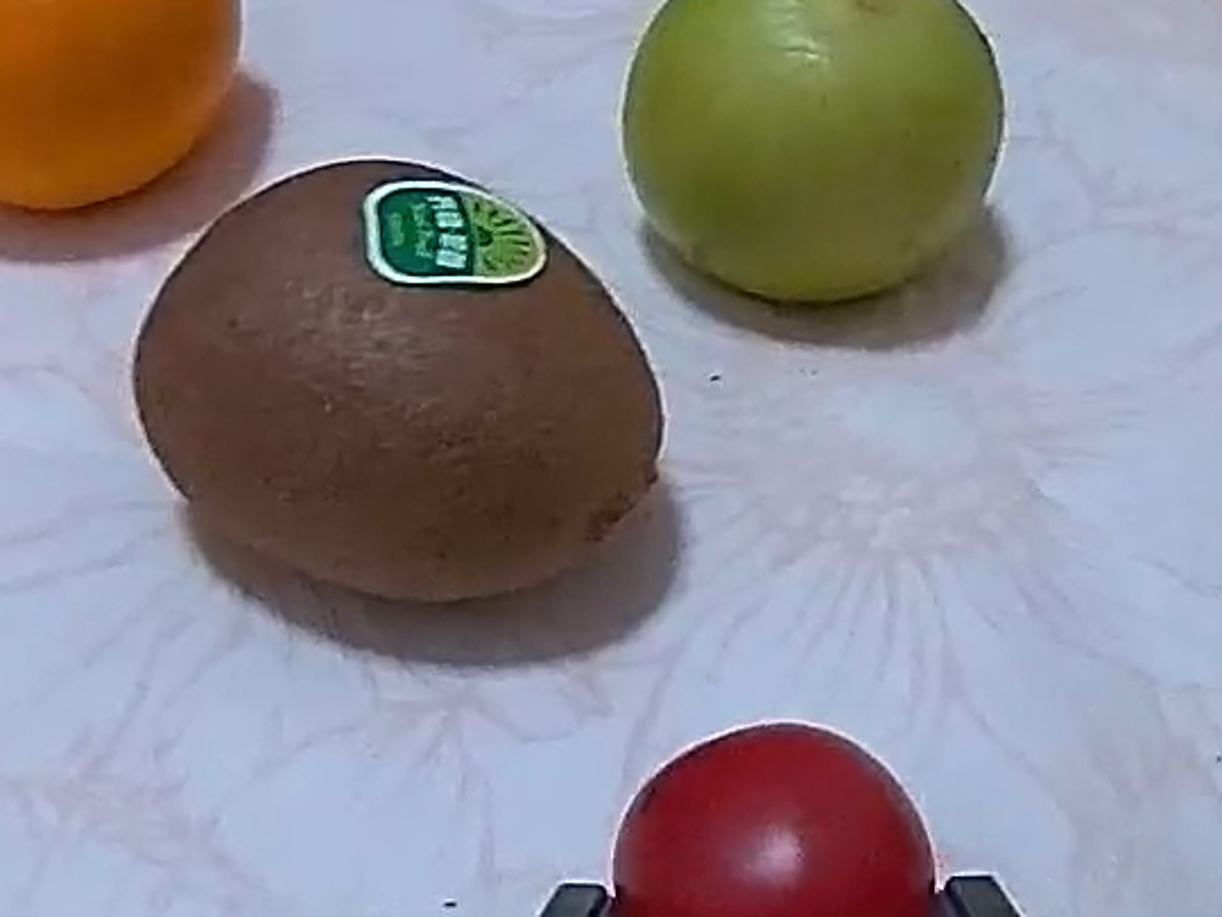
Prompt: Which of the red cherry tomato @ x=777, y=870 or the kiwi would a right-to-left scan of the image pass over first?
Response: the red cherry tomato

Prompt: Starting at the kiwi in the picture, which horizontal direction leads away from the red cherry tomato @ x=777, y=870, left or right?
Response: left

